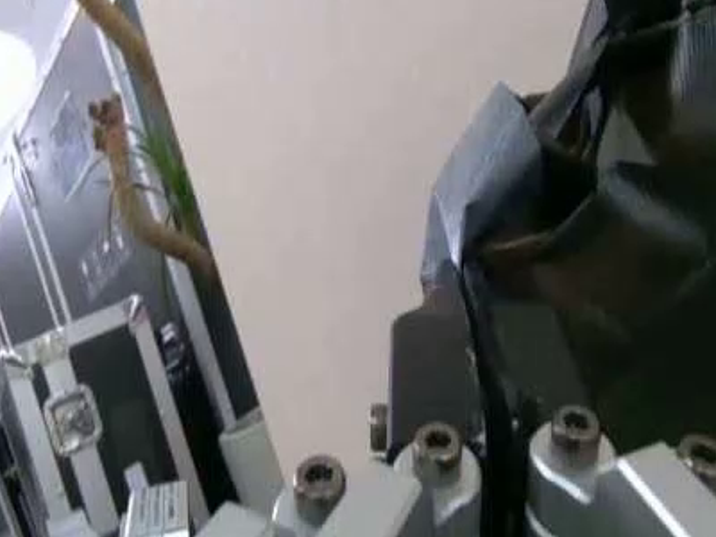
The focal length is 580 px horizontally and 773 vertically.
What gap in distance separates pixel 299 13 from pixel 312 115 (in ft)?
0.232

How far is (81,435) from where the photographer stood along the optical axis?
3.307ft

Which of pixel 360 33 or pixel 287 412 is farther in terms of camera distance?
pixel 287 412

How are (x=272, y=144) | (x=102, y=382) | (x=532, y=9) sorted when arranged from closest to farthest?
(x=532, y=9)
(x=272, y=144)
(x=102, y=382)

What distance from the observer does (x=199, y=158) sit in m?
0.707

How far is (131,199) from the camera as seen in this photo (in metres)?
1.193

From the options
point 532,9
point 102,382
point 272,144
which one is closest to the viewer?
point 532,9

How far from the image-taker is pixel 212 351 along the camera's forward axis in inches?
53.06

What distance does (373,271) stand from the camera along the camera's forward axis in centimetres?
54.7

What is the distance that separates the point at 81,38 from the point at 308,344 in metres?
1.209

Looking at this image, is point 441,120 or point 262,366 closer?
point 441,120

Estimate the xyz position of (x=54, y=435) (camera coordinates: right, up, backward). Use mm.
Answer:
(-500, -208, -991)

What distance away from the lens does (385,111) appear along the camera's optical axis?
50.1 cm

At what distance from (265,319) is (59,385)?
20.56 inches

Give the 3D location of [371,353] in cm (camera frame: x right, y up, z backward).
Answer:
(1.4, -6.3, -57.1)

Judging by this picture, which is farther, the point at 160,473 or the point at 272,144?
the point at 160,473

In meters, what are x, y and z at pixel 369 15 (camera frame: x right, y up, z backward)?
(0.011, 0.160, -0.494)

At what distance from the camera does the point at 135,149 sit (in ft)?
4.171

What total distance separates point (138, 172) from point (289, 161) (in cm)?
77.8

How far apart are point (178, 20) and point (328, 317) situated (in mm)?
315

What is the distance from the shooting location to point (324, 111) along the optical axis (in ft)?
1.808

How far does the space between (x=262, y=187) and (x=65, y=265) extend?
1.506m

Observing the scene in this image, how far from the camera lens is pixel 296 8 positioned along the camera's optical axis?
0.551 metres
